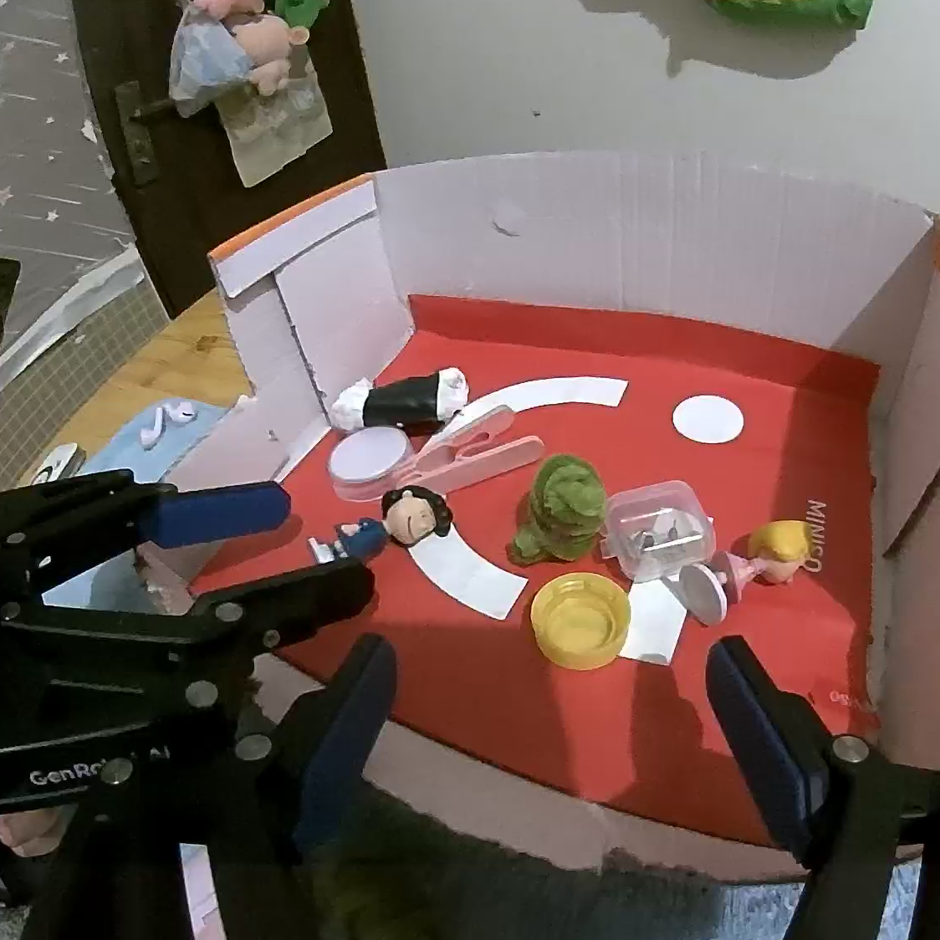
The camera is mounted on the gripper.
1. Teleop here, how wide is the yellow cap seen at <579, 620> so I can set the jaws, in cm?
I'd put it at 3.0 cm.
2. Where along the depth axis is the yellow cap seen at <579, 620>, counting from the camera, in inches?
Roughly 6.2 in from the viewpoint.
